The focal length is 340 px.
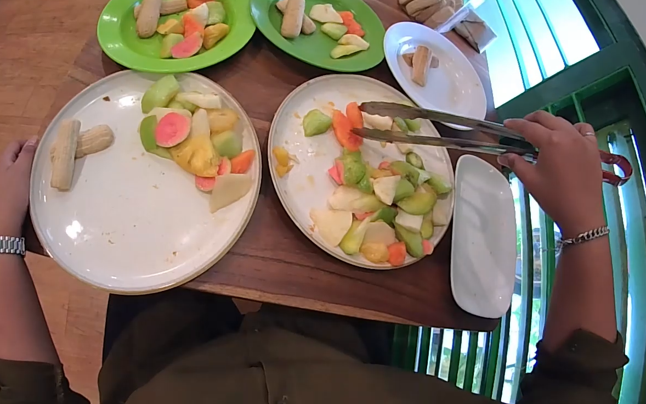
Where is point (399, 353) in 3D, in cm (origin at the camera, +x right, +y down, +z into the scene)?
(21.0, 39.7, 81.6)

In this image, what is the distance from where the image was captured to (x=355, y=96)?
458 mm

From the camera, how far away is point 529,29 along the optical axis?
1.899 ft

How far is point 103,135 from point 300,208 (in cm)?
23.6

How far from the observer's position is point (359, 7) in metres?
0.496

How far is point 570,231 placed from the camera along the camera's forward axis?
0.810ft

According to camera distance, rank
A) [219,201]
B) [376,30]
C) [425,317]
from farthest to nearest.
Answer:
[376,30], [425,317], [219,201]

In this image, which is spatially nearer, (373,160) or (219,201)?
(219,201)

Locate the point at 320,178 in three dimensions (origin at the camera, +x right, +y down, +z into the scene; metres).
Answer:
(-0.003, -0.028, 0.396)

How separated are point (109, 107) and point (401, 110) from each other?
0.353 m

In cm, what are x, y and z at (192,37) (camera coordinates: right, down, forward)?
(-15.9, -21.4, 36.7)

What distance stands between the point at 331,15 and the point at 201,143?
12.44 inches

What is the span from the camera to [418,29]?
0.541 metres

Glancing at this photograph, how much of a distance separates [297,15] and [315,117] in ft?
0.542

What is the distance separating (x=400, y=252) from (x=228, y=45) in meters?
0.335

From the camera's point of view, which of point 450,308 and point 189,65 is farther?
point 450,308

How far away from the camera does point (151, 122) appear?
1.064 feet

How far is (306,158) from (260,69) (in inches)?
5.77

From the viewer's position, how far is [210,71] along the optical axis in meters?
0.397

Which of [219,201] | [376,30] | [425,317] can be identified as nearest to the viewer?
[219,201]

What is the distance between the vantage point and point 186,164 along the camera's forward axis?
32.6 centimetres

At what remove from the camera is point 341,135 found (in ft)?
1.350

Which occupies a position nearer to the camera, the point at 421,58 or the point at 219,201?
the point at 219,201
